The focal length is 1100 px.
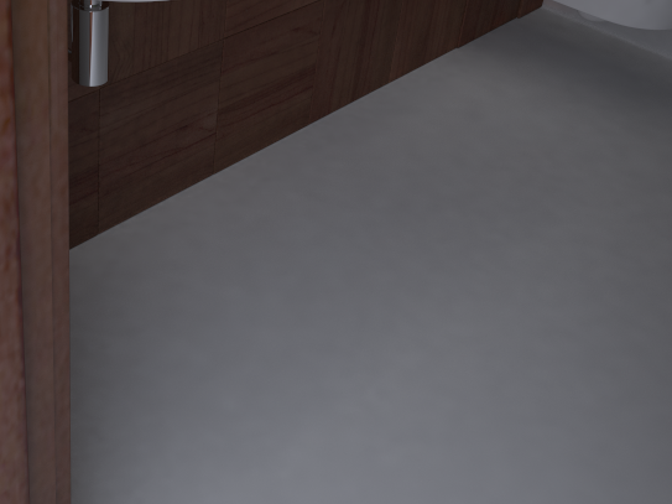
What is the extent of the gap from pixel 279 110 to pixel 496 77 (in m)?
0.72

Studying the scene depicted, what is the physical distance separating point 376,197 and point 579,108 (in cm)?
73

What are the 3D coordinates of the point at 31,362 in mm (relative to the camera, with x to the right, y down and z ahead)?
(-276, 99, 997)

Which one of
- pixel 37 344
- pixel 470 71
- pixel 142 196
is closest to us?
pixel 37 344

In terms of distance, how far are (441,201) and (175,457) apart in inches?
35.6

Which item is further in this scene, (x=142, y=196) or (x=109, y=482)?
(x=142, y=196)

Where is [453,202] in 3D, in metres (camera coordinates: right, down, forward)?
(0.25, -0.11, 2.33)

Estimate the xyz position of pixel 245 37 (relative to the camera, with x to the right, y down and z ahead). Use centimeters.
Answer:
(-18, -43, 216)

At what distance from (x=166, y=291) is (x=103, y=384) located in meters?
0.26

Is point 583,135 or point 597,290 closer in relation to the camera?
point 597,290

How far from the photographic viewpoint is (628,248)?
89.6 inches

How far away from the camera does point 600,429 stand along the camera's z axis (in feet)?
6.05

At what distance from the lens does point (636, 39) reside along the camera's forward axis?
3.09 metres

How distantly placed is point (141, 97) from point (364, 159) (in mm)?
607

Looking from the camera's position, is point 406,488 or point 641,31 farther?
point 641,31

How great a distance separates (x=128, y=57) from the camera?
191cm

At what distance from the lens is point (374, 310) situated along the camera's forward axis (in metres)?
2.01

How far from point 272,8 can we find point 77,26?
697 millimetres

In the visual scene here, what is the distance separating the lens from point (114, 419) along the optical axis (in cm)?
172

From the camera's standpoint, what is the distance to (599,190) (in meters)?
2.45

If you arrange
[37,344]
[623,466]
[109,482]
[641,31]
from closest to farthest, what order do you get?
[37,344]
[109,482]
[623,466]
[641,31]

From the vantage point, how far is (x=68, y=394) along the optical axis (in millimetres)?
1073

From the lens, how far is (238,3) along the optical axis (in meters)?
2.09
